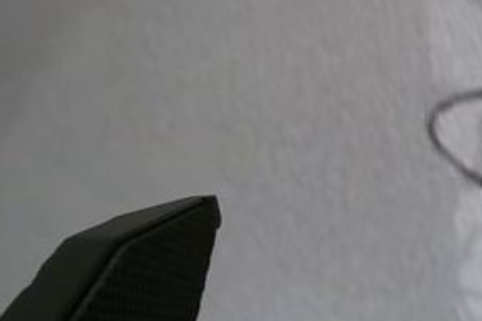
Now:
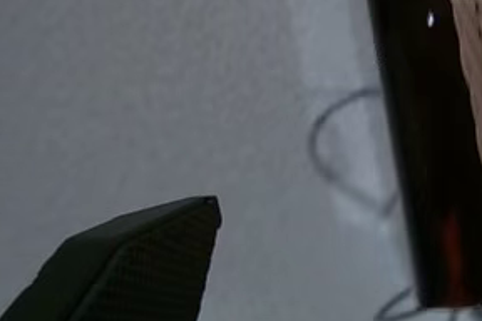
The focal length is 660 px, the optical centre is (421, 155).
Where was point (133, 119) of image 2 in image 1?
[258, 190]
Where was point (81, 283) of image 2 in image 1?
on the gripper
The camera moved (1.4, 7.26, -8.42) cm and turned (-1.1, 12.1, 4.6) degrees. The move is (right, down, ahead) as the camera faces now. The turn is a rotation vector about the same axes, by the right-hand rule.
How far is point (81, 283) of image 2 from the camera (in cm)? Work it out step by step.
Match in image 1: it moves with the camera, so can't triangulate
Depth by eye ≈ 7.6 cm
